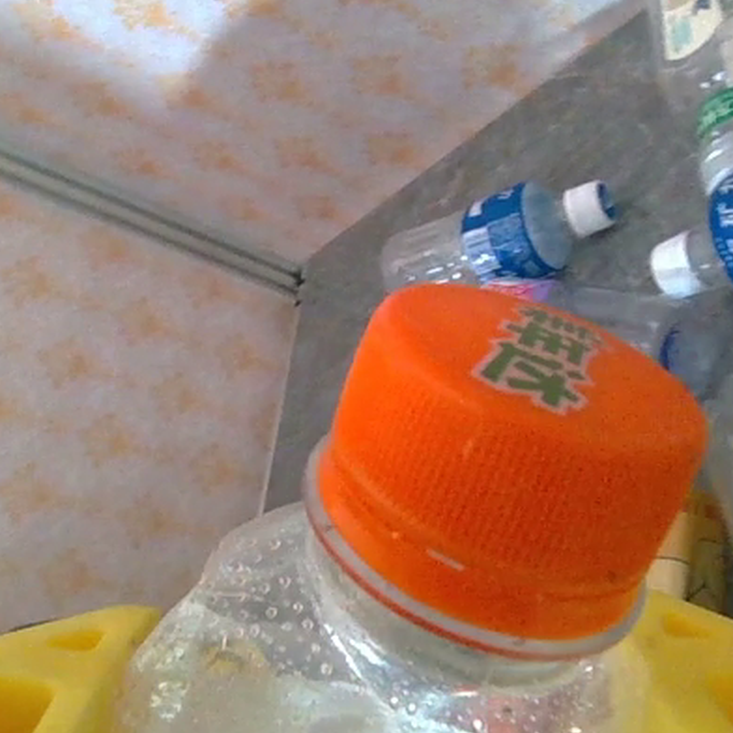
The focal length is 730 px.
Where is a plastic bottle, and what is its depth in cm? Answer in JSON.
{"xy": [515, 232], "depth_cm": 45.7}
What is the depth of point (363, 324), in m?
0.703
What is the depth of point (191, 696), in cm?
7.0
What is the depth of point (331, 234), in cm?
85.7
